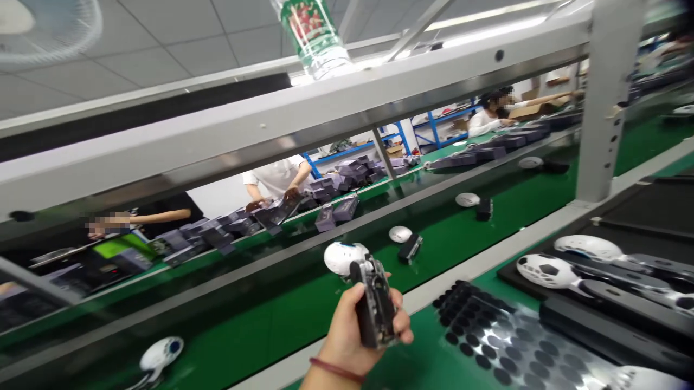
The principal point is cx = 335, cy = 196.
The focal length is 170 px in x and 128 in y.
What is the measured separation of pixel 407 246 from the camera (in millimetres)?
451

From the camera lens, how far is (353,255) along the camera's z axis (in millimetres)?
256

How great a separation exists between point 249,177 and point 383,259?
1.116m

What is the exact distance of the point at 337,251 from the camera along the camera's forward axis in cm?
26.2

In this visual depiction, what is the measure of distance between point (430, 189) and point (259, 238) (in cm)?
100.3

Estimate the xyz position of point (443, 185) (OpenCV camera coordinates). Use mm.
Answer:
(539, -71, 855)

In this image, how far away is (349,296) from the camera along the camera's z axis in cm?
19.4

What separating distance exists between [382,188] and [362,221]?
1.941 feet

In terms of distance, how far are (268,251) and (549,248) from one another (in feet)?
3.872

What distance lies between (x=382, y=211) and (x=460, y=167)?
714 millimetres

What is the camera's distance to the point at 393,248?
1.586ft

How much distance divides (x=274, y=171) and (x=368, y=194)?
68.9 centimetres

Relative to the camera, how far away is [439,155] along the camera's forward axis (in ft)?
4.904

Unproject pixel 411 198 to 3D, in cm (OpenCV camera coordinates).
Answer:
(37.4, 1.4, 84.1)

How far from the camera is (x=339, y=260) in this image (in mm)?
253

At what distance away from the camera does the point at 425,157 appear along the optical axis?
1.482m

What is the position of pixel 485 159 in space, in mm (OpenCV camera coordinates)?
(866, -283, 988)

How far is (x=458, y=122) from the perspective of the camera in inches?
154.98
